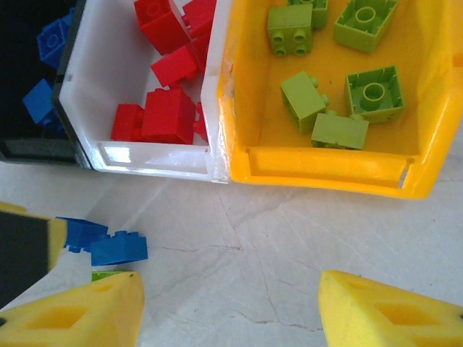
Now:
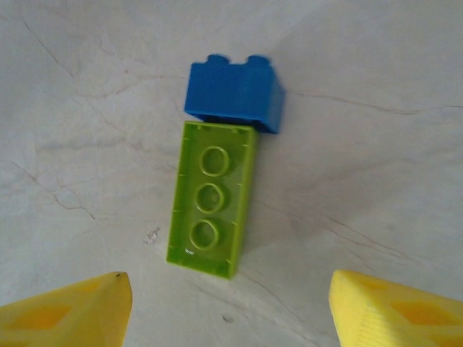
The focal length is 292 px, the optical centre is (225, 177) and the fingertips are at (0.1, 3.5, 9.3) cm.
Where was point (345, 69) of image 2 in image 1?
[166, 233]
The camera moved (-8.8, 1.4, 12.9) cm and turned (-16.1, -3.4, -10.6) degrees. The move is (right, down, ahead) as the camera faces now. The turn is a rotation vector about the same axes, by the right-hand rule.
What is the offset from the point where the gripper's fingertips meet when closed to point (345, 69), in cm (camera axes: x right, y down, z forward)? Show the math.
In image 1: (166, 233)
Lens distortion: small
Corrected for the turn = (166, 233) rotated by (16.1, 3.4, 10.6) degrees = (183, 141)
Parallax in x = 183 − 345 = -162 px
Pixels from centre = 183 − 225 = -42 px
Depth = (focal length × move right − pixels from centre × move ahead) / parallax = (292 × (-8.8) − (-42) × 12.9) / (-162) = (-2569.6 − (-541.8)) / (-162) = -2027.8 / (-162) = 12.5 cm
Right of the camera = (x − centre x) × depth / focal length = (345 − 225) × 12.5 / 292 = 5.1 cm
Down from the camera = (y − centre y) × depth / focal length = (69 − 177) × 12.5 / 292 = -4.6 cm
Offset = (right, down, depth) − fingertips = (5.1, -4.6, 12.5) − (0.1, 3.5, 9.3) = (5.0, -8.1, 3.2) cm
If I closed now, would that point be between the fingertips? no
